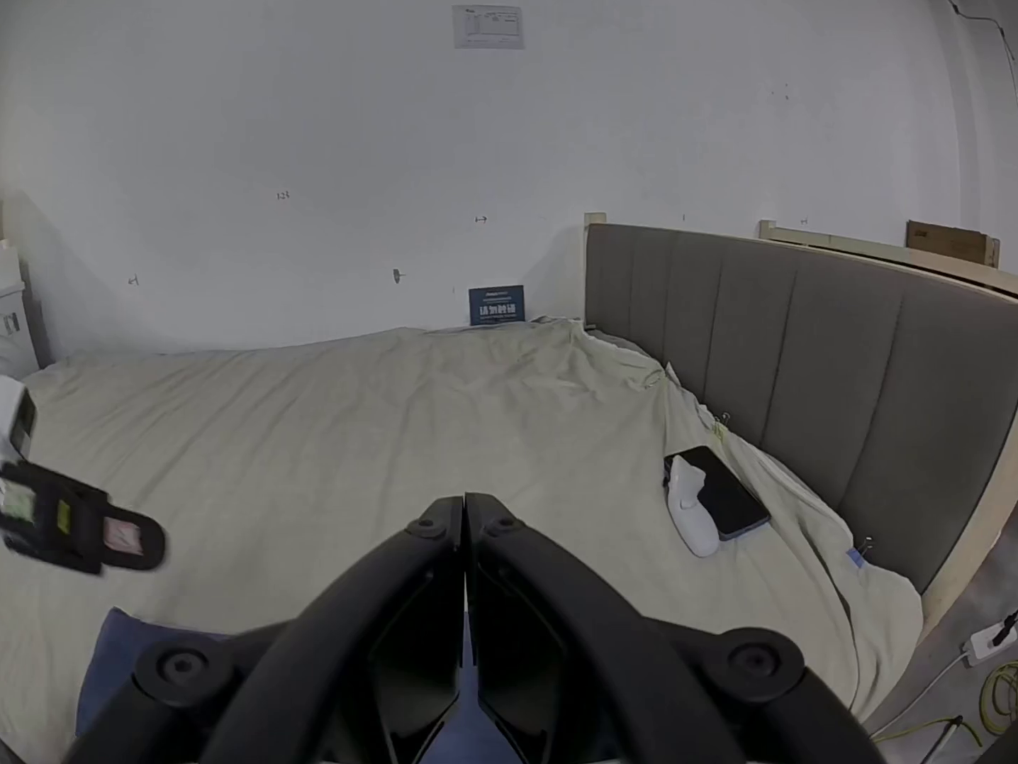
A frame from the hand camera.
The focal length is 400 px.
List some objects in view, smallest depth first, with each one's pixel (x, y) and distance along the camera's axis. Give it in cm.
1. white game controller: [695, 524], 36.9 cm
2. black tablet: [734, 511], 38.1 cm
3. white paper notice: [475, 26], 103.5 cm
4. dark blue sign: [488, 306], 127.3 cm

